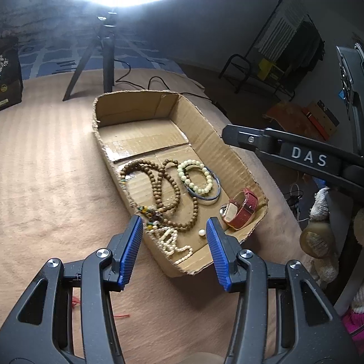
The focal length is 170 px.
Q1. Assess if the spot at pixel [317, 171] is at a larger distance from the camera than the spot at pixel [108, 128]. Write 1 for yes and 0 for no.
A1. 0

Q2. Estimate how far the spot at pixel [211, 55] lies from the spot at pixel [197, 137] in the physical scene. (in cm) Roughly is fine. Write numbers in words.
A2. one hundred eighty-three centimetres

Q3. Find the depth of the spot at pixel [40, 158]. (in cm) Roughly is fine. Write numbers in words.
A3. nineteen centimetres

